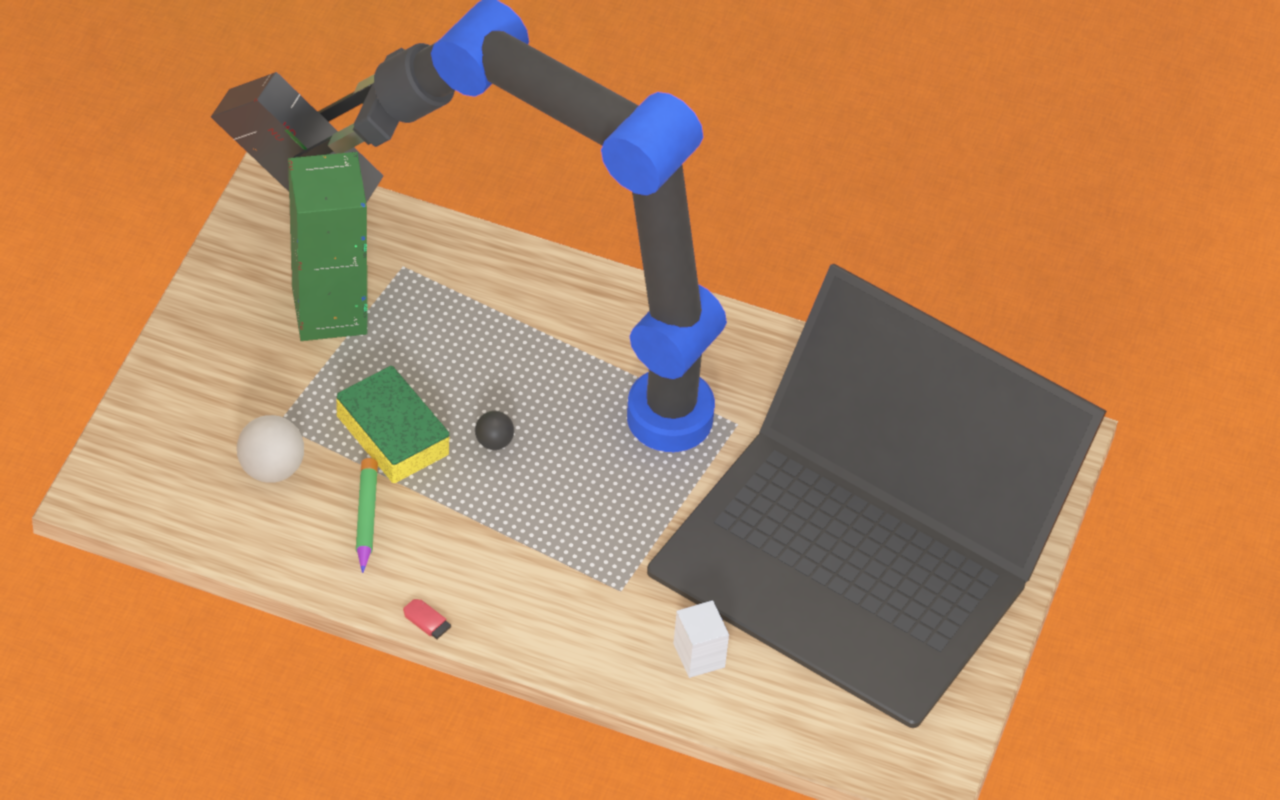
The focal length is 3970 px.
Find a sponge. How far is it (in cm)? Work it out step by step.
Location: (392, 424)
Opposite edges: (358, 382), (427, 465)
Apparent size = sqrt((427 - 358)^2 + (465 - 382)^2) = 108 px
Real size: about 11.2 cm
Distance from the camera = focal length * real size / apparent size = 3970 * 11.2 / 108 = 411.7 cm
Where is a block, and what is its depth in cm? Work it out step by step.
Location: (701, 639)
Opposite edges: (691, 607), (710, 671)
Apparent size = sqrt((710 - 691)^2 + (671 - 607)^2) = 67 px
Real size: about 6.8 cm
Distance from the camera = focal length * real size / apparent size = 3970 * 6.8 / 67 = 402.9 cm
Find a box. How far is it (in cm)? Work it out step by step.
Location: (328, 245)
Opposite edges: (291, 247), (366, 245)
Apparent size = sqrt((366 - 291)^2 + (247 - 245)^2) = 75 px
Real size: about 7.5 cm
Distance from the camera = focal length * real size / apparent size = 3970 * 7.5 / 75 = 397.0 cm
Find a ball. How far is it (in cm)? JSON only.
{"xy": [494, 430], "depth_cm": 394.6}
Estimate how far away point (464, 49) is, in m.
3.86
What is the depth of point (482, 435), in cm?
395.1
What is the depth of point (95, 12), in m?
5.26
